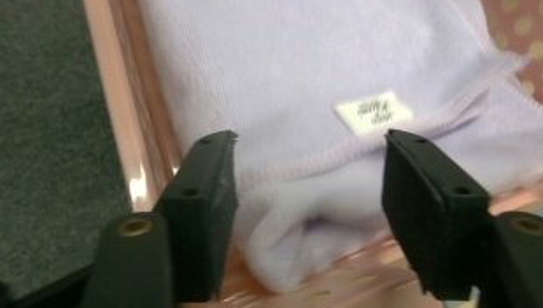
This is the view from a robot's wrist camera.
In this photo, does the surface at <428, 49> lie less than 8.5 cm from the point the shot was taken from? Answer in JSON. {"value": false}
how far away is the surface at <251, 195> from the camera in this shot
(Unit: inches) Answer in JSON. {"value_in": 5}
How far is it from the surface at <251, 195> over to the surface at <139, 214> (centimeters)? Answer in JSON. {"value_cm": 6}
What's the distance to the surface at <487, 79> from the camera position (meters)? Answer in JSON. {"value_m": 0.18}
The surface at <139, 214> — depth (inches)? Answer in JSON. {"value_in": 3}
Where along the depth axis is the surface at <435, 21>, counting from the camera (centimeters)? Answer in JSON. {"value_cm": 19}
